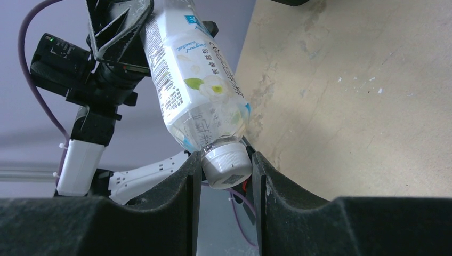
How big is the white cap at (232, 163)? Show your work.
True span: about 2.7 cm
Edge pixels: (205, 174), (248, 157)
Apparent span = sqrt((248 - 205)^2 + (174 - 157)^2) = 46 px
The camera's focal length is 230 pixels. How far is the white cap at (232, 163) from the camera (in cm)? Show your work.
Depth = focal length * true span / apparent span = 230 * 2.7 / 46 = 13.5 cm
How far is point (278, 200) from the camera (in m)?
0.072
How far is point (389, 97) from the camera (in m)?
0.286
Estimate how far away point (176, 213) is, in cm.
7.2
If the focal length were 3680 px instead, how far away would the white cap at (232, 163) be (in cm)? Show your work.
Depth = focal length * true span / apparent span = 3680 * 2.7 / 46 = 216.0 cm
